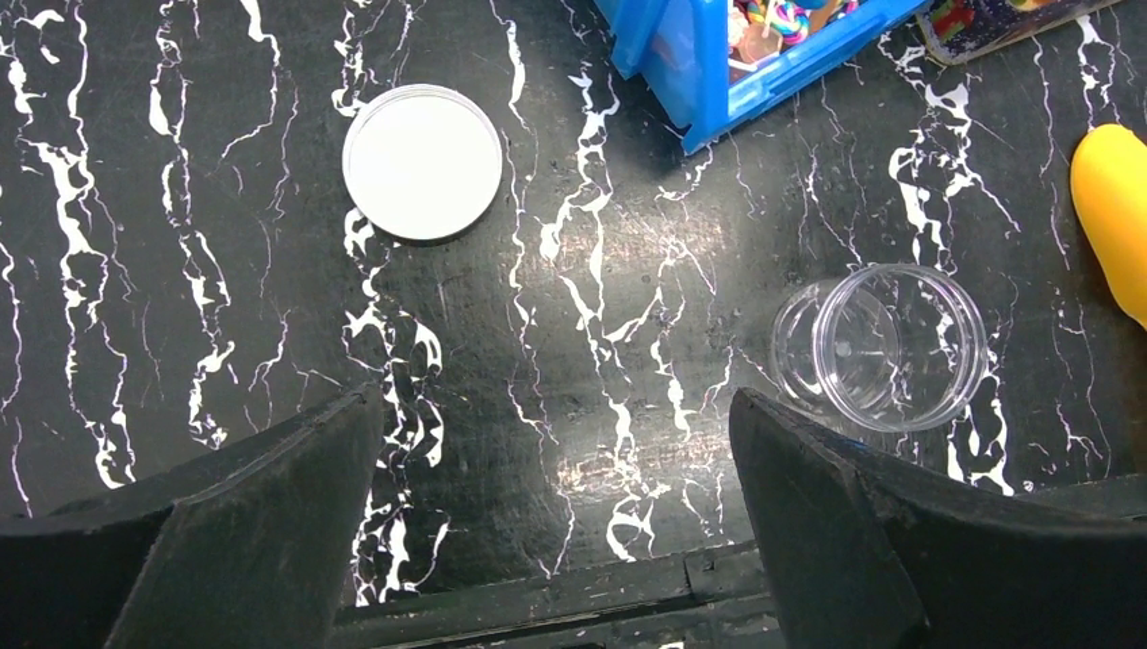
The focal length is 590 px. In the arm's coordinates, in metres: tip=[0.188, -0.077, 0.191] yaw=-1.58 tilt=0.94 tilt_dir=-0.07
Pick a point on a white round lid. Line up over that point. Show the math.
White round lid: at (422, 162)
Where the gripper would land: (532, 381)
Gap right in the picture ≈ -0.061 m
Gap up in the picture ≈ 0.120 m
Picture right, in the arm's axes = (cos(yaw), sin(yaw)) = (cos(-1.58), sin(-1.58)) = (-0.009, -1.000)
Picture up, in the arm's axes = (-sin(yaw), cos(yaw)) = (1.000, -0.009)
Move = gap right × picture right + gap up × picture up = -0.061 × (-0.009, -1.000) + 0.120 × (1.000, -0.009) = (0.121, 0.060) m
Target = tip + move = (0.188, -0.077) + (0.121, 0.060) = (0.309, -0.017) m
Distance to move = √(0.121² + 0.060²) = 0.135 m
Lined up before moving (within 0.02 m)? 0.135 ≥ 0.02, so no
